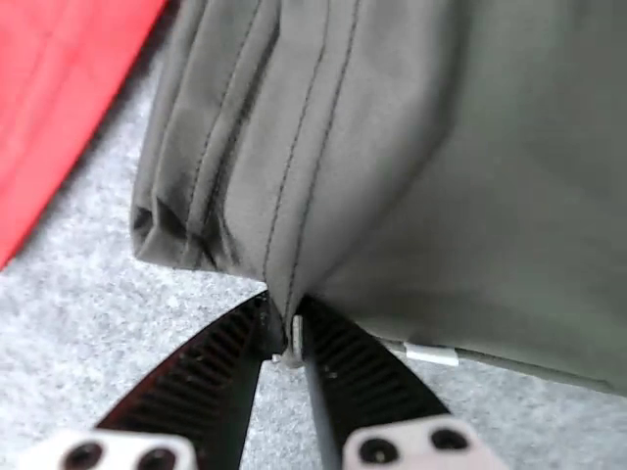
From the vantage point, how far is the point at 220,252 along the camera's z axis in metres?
0.14

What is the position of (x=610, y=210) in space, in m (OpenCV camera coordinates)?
(0.091, -0.006, 0.132)

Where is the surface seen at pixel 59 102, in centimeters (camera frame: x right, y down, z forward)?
(-6.2, -3.2, 11.4)

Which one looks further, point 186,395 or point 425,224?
point 425,224

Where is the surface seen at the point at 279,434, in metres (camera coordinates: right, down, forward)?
(-0.009, 0.084, 0.184)

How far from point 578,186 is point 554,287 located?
0.03 meters

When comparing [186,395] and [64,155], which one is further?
[64,155]

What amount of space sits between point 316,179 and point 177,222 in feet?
0.14

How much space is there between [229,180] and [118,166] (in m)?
0.03

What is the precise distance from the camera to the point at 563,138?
124mm

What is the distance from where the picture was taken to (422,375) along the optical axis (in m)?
0.17

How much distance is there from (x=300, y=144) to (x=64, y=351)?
119 millimetres

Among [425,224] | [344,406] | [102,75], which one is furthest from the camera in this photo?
[425,224]

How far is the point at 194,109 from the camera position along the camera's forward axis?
0.12 metres

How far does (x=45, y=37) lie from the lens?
0.10 m

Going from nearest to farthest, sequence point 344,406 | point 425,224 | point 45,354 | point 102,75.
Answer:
1. point 344,406
2. point 102,75
3. point 425,224
4. point 45,354

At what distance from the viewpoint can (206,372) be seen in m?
0.09

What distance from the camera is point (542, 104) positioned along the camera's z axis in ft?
0.39

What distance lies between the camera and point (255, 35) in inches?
4.46

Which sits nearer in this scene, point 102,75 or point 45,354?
point 102,75

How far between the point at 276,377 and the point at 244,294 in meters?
0.04

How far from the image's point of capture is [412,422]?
0.08 metres

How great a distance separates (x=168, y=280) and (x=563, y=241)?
12.6 cm
